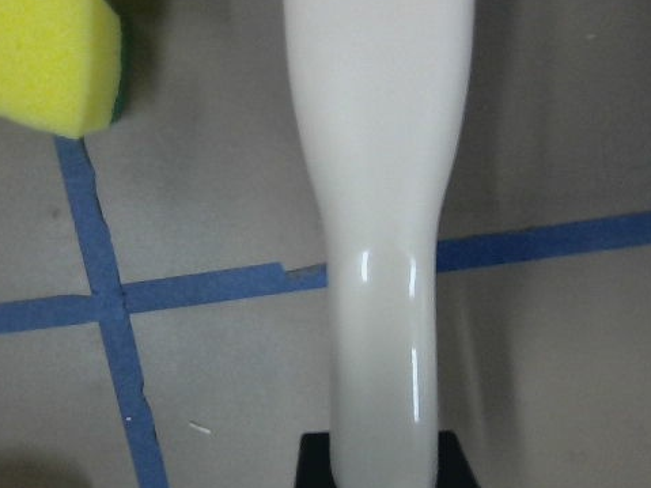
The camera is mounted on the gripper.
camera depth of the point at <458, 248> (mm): 187
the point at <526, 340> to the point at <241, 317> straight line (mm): 88
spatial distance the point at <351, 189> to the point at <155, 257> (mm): 87
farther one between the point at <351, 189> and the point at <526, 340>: point at <526, 340>
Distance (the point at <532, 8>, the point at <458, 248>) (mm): 70
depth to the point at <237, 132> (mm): 181
